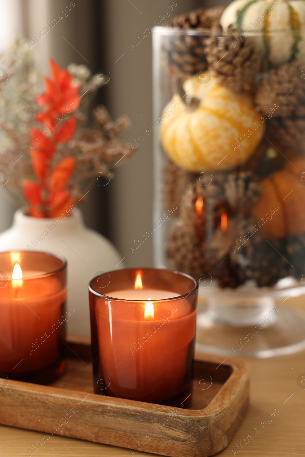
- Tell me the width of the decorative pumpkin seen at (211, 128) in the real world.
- 8.8 centimetres
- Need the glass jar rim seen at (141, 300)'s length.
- 7.8 centimetres
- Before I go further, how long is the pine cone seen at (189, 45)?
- 6.4 centimetres
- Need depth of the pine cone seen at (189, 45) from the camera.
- 66.0 centimetres
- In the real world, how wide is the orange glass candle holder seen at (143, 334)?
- 7.3 centimetres
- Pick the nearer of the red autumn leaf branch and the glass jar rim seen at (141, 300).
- the glass jar rim
